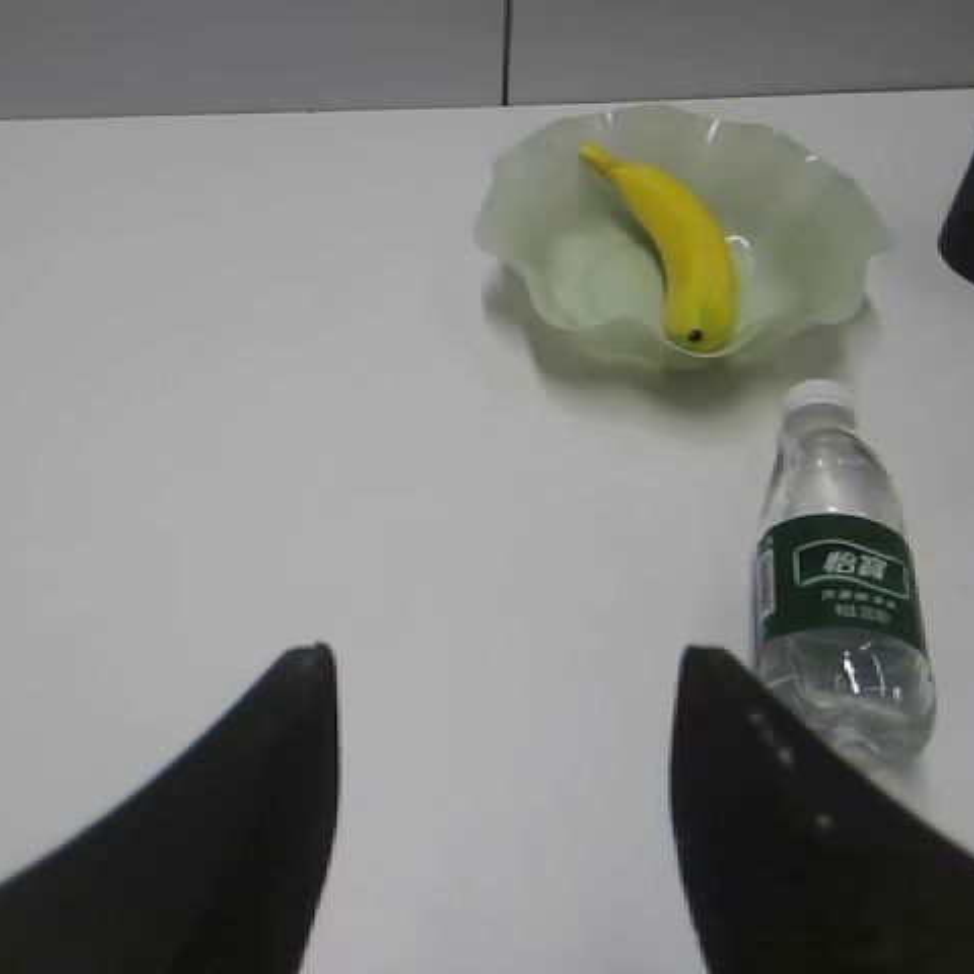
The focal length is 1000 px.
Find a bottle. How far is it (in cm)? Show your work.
Pixel: (839, 619)
Edges: (755, 591), (912, 563)
Size in pixels = sqrt((912 - 755)^2 + (591 - 563)^2) = 159 px
Real size: about 5.8 cm
Depth = focal length * real size / size in pixels = 1000 * 5.8 / 159 = 36.5 cm
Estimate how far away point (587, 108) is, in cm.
71.2
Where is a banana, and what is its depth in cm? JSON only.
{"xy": [699, 315], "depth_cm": 46.3}
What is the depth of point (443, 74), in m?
0.688
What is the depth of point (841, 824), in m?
0.080
